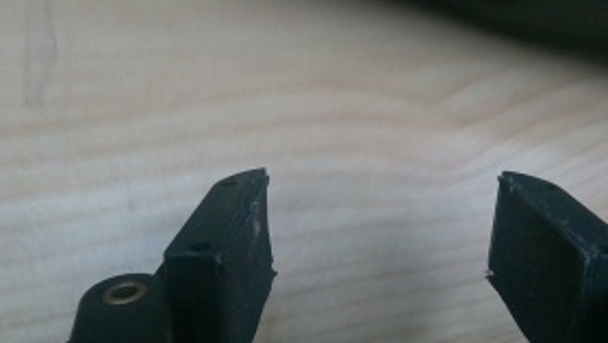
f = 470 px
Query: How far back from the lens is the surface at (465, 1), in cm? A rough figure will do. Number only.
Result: 16
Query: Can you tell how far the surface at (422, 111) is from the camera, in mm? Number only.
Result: 148
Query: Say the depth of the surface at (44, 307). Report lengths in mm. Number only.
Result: 112
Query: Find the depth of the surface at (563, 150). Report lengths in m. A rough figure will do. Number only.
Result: 0.14
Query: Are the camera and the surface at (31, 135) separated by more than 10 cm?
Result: yep
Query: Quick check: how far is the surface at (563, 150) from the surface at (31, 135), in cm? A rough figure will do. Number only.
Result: 16
